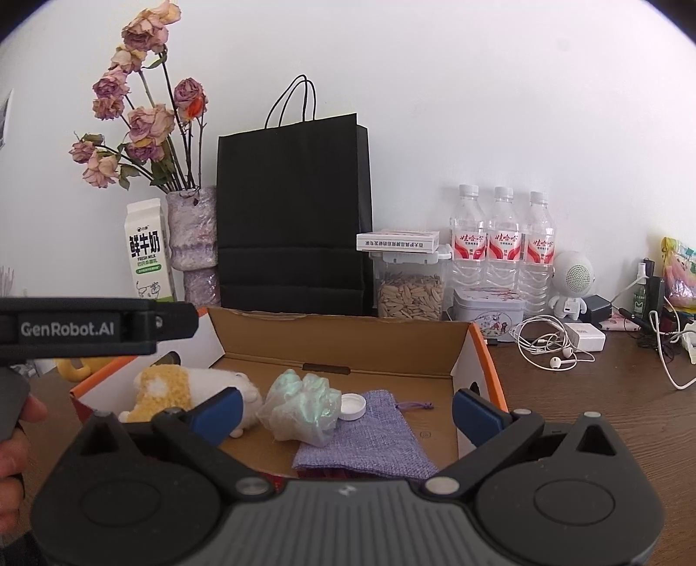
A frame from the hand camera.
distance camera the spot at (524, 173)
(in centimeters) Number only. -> 47.0
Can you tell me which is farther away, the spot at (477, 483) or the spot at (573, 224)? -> spot at (573, 224)
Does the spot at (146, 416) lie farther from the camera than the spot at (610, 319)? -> no
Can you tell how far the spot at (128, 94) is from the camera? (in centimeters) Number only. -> 55.0
